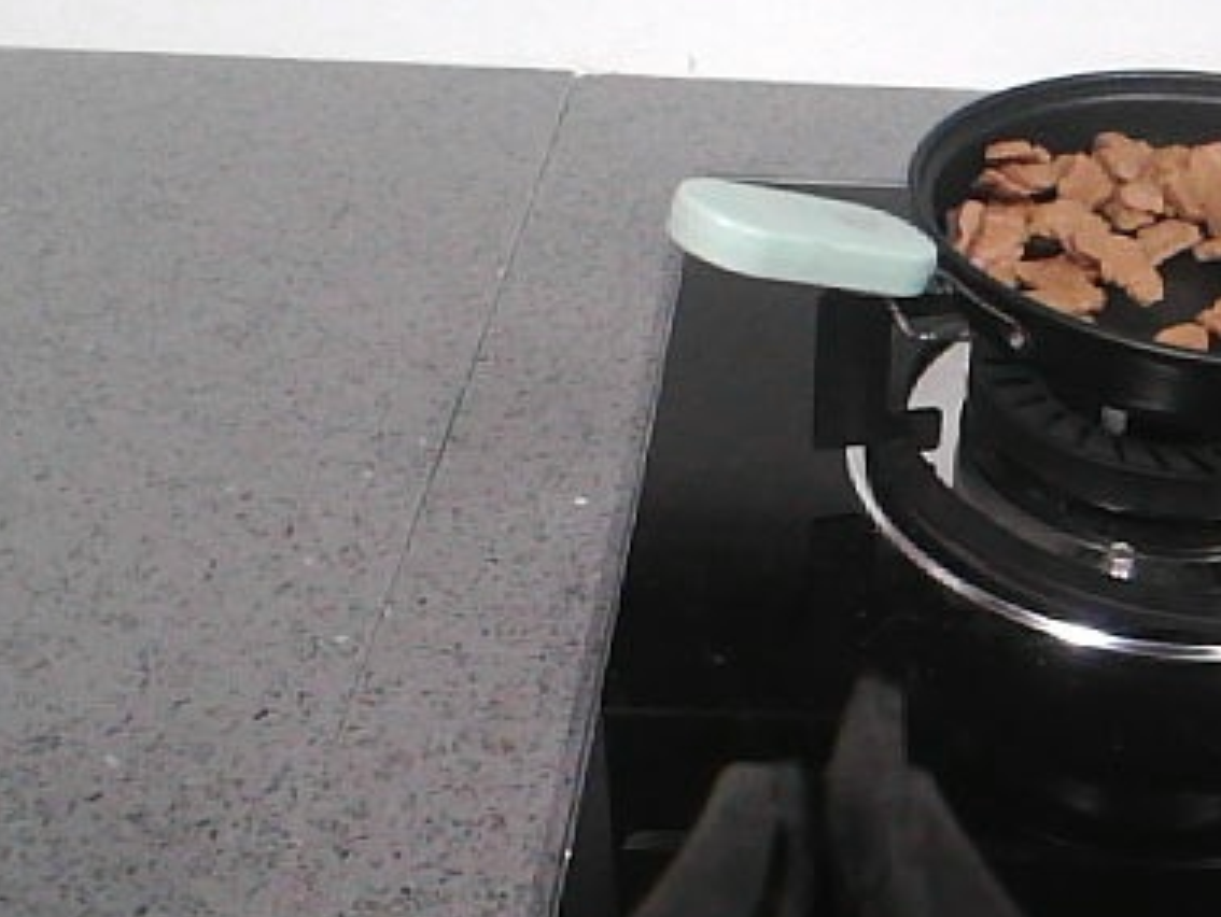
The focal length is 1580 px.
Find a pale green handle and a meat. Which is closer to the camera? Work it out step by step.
Pale green handle: at (793, 227), depth ≈ 32.9 cm
Meat: at (1196, 227), depth ≈ 44.4 cm
Compare the depths: 32.9 < 44.4
Closer to the camera: pale green handle
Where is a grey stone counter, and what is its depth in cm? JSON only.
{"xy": [134, 524], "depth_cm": 43.5}
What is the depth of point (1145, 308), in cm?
40.8
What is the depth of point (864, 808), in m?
0.113
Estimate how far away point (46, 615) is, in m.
0.405
